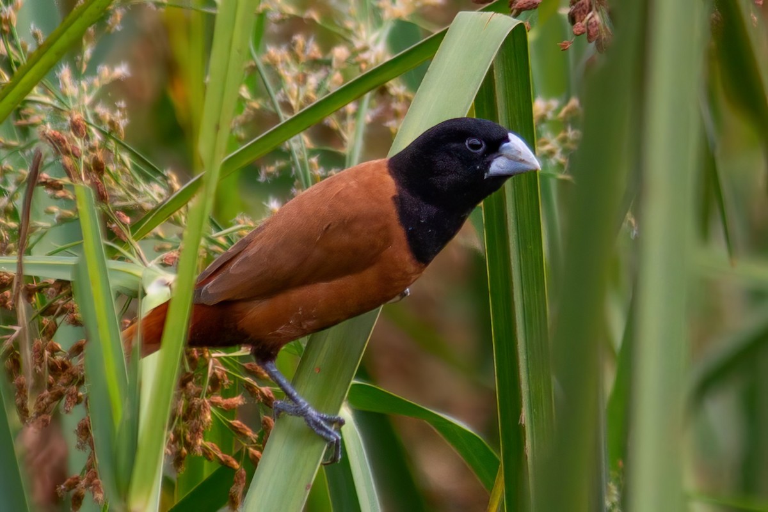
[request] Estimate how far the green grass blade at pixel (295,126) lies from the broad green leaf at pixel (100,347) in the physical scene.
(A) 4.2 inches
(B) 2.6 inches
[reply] (A)
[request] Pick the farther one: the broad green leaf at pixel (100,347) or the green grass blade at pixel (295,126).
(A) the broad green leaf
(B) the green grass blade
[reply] (B)
